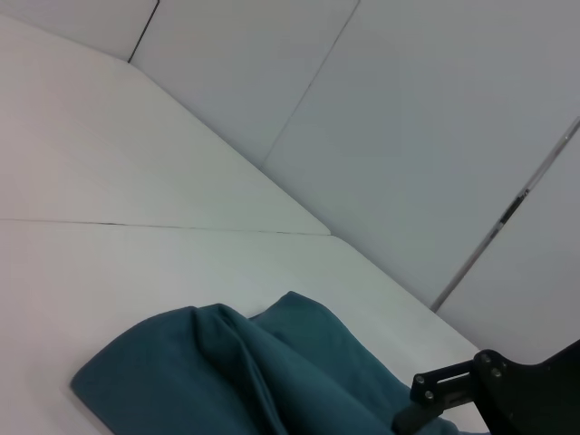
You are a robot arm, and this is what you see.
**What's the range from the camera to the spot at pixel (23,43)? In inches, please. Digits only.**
32.6

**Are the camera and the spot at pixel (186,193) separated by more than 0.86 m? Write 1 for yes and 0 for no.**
0

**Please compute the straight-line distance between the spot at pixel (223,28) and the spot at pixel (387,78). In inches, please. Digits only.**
13.4

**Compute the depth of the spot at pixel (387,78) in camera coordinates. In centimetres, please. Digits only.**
86.1

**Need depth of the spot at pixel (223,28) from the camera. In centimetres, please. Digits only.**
101.7

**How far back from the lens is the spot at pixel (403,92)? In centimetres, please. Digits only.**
84.7

